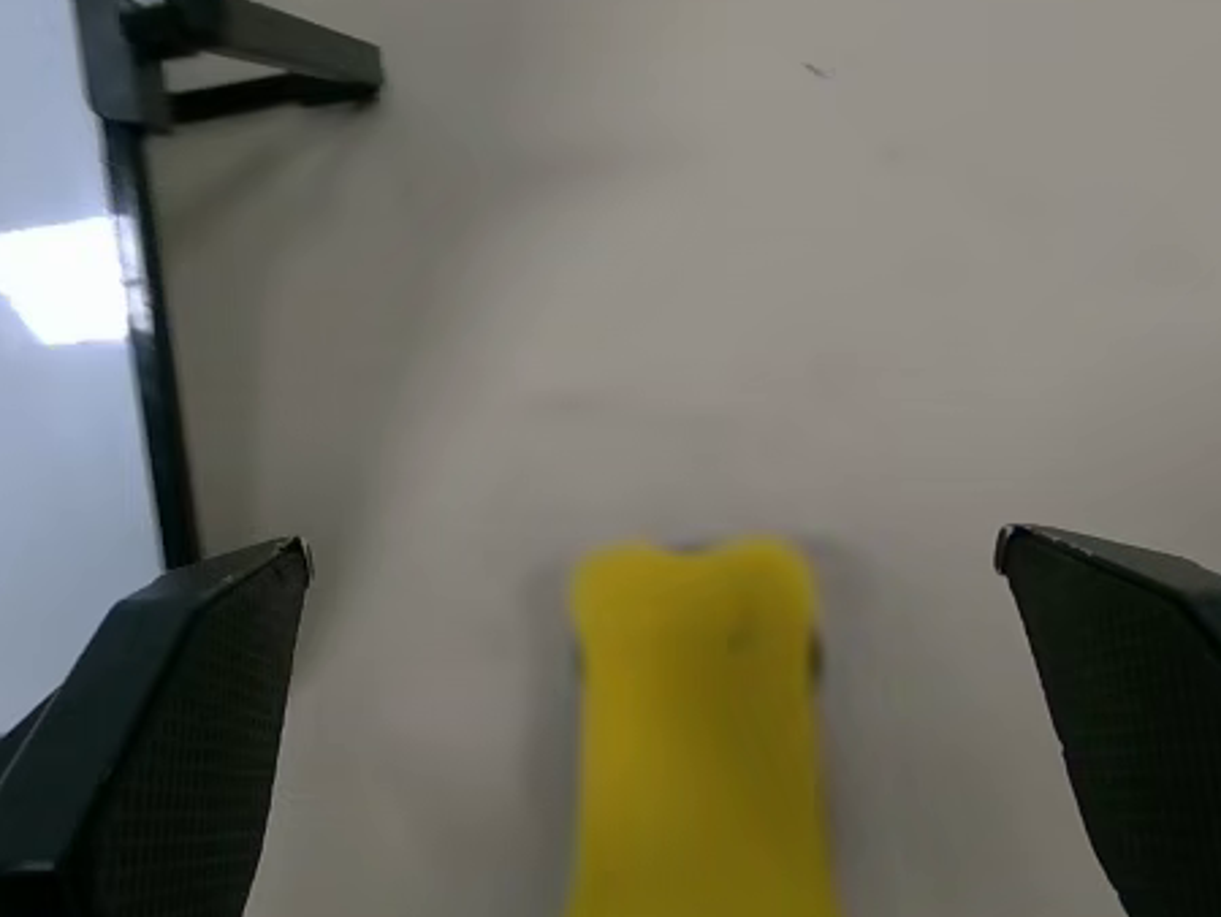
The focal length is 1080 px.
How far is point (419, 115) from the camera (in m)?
0.200
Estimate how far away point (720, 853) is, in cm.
15.3
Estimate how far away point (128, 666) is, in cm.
7.0
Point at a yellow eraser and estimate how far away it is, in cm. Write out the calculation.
Location: (704, 798)
Endpoints: (576, 805), (826, 805)
Size in pixels = 826 − 576 = 250 px
Actual size ≈ 3.6 cm
Depth = focal length × actual size / size in pixels = 1080 × 3.6 / 250 = 15.6 cm
